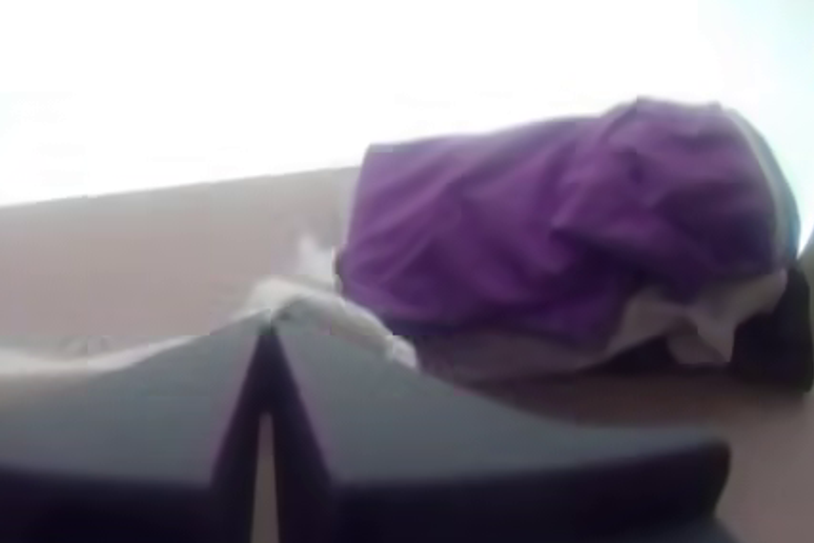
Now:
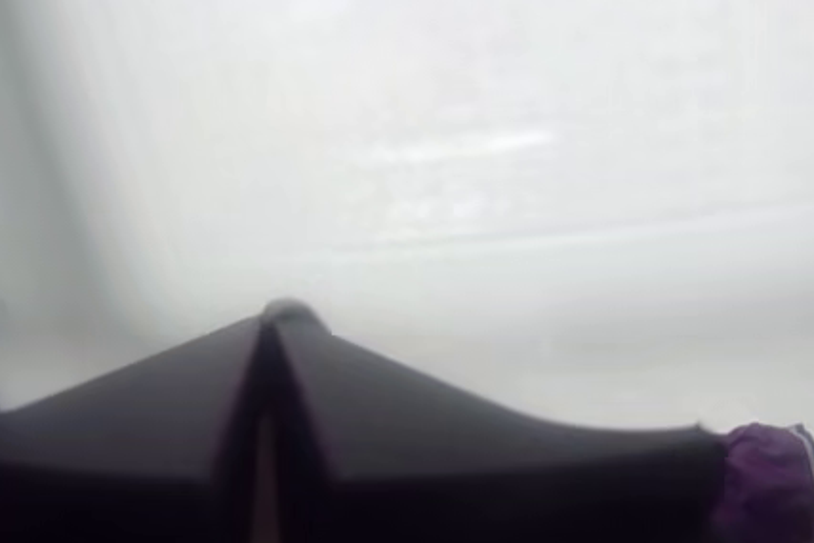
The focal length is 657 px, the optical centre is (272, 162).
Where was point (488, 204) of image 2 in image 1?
out of view
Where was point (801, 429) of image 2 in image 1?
[718, 107]
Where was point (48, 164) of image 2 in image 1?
out of view
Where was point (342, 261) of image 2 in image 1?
out of view
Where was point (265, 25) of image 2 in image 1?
out of view
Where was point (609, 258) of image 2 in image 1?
out of view
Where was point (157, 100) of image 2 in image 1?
out of view
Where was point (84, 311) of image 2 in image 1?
out of view
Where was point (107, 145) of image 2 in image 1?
out of view
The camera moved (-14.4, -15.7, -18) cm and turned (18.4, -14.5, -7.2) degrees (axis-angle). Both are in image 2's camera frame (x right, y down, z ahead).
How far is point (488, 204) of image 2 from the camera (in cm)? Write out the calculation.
In image 1: out of view, so can't triangulate
Estimated depth ~ 77.7 cm
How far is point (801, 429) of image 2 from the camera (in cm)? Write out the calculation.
In image 1: (718, 107)
Lens distortion: too large to triangulate
Estimated depth ~ 45.7 cm
